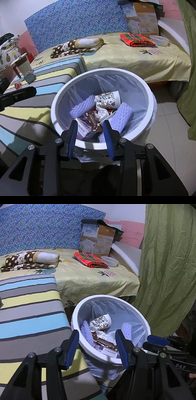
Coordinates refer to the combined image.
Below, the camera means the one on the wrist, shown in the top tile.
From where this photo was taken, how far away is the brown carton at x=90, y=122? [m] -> 0.239 m.
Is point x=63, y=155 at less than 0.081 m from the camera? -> Yep.
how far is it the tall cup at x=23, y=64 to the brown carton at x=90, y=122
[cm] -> 52.1 cm.
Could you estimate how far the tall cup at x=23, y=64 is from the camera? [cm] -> 39.4 cm.
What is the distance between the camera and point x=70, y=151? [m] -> 0.065 m.
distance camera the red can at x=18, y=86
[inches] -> 13.7 in.
